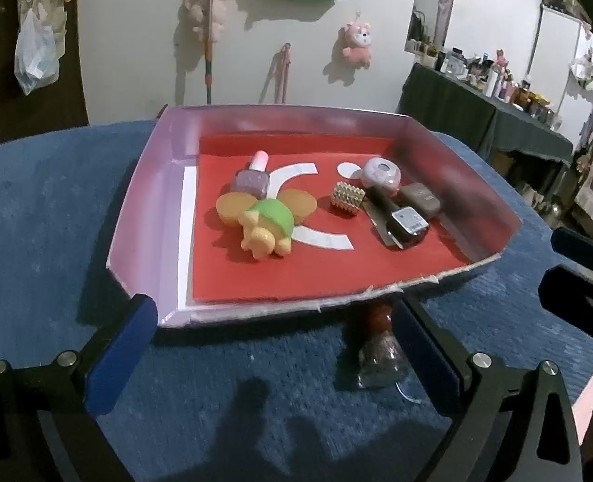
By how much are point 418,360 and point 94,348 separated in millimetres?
105

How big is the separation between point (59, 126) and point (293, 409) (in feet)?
4.422

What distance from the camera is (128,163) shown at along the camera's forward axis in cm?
29.3

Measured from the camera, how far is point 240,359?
167 millimetres

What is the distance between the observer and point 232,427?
135mm

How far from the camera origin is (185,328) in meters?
0.173

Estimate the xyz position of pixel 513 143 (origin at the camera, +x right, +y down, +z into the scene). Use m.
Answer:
(1.098, -0.447, 1.062)

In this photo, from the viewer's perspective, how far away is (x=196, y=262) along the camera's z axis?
0.693 ft

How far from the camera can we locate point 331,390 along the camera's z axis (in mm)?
161

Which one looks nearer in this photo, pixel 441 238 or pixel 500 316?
pixel 500 316

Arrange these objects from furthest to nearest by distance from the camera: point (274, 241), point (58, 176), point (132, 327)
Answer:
point (58, 176)
point (274, 241)
point (132, 327)

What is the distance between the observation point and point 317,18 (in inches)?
42.85

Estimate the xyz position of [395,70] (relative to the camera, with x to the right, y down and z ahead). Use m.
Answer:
(0.595, -0.967, 1.371)

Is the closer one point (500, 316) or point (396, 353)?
point (396, 353)

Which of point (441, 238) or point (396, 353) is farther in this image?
point (441, 238)

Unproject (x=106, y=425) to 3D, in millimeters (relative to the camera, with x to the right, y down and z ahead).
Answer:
(-107, 113, 114)

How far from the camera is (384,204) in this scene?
0.277 metres

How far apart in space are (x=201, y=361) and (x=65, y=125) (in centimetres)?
135.0

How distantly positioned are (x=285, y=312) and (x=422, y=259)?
0.159 meters

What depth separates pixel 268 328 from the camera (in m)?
0.185

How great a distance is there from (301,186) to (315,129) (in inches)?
3.20

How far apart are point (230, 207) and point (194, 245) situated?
4.5cm

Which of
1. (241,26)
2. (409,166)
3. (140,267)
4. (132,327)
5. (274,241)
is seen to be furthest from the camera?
(241,26)
